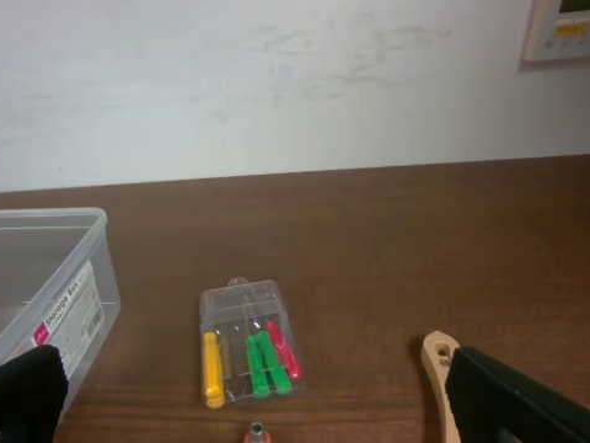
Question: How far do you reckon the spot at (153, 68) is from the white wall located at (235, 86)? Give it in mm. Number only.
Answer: 115

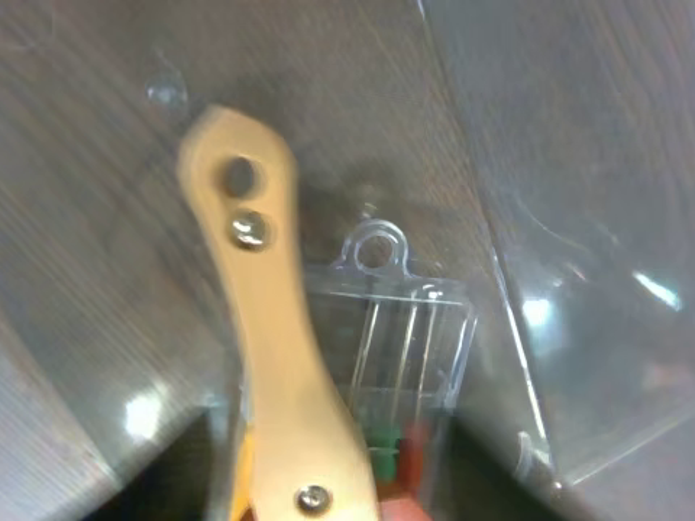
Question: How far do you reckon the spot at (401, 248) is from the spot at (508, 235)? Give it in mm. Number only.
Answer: 41

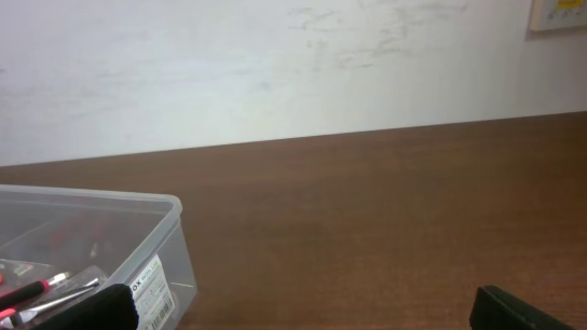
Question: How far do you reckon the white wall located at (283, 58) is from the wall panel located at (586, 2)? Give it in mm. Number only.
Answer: 440

